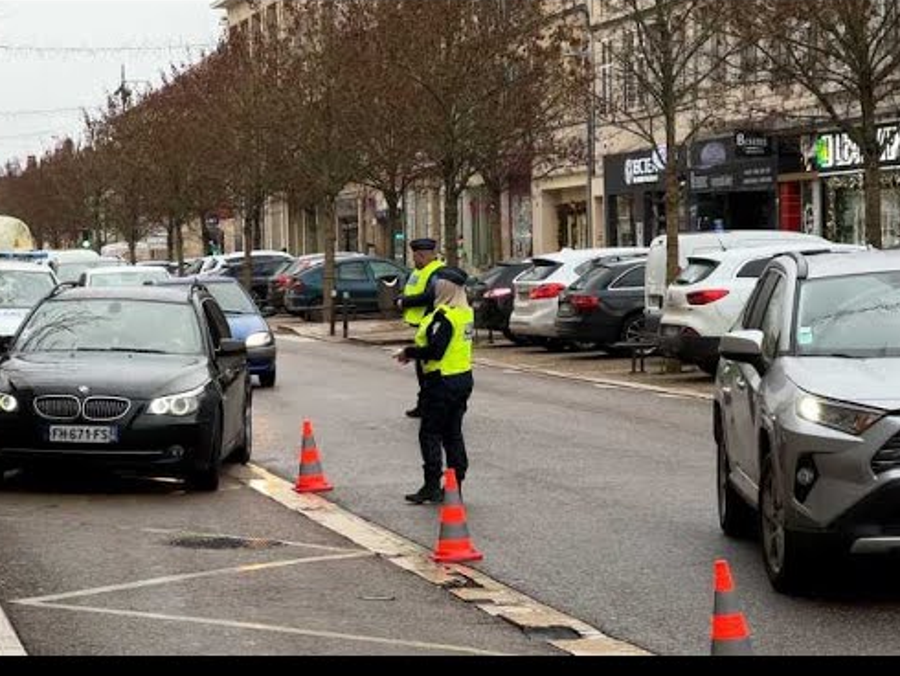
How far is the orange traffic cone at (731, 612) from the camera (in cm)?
857.8
